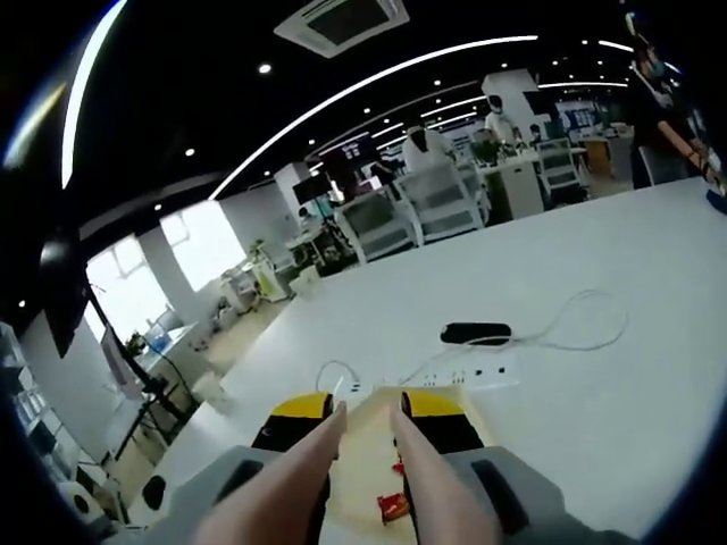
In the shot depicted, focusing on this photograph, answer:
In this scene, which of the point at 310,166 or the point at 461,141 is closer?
the point at 461,141

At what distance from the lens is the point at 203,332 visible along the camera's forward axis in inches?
148.48

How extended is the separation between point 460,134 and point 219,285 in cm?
642.7

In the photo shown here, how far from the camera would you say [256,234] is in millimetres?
5227

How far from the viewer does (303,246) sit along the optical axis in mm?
3614

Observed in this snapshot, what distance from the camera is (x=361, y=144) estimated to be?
228.3cm

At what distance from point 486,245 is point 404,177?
102.9 cm

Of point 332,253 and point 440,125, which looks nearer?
point 332,253

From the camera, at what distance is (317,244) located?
3887 millimetres

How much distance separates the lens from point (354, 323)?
0.568 meters

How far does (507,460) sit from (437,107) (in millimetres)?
6433

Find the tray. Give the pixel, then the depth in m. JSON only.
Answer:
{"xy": [364, 443], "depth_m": 0.257}

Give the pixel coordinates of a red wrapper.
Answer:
(395, 505)

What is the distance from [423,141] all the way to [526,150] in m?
1.859

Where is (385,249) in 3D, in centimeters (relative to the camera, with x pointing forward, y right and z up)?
(189.1, 14.5, 25.6)

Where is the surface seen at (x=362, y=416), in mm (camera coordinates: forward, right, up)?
(287, -6, -181)

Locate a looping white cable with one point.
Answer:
(569,324)

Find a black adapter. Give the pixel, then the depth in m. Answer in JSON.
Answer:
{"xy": [475, 334], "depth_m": 0.338}

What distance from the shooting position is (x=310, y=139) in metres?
4.770

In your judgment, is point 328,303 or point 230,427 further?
point 328,303

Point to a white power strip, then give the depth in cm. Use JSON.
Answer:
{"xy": [454, 377], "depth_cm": 29.9}

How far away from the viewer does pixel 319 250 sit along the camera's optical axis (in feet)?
12.571
